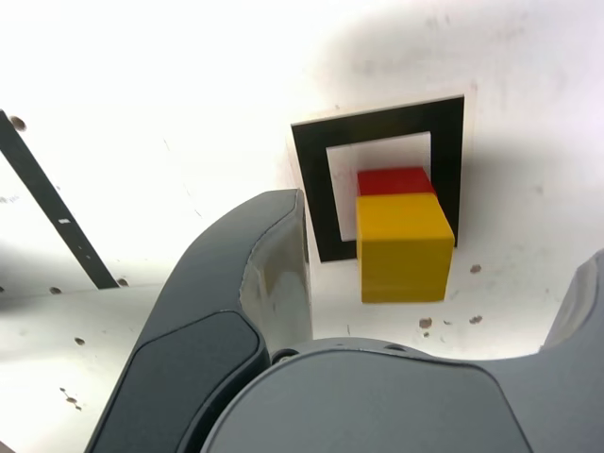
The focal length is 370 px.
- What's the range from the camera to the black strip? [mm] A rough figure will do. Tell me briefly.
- Estimated at 264 mm.
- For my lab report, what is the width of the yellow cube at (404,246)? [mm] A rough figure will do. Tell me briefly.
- Roughly 42 mm.
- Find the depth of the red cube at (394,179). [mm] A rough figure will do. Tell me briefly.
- Roughly 217 mm.
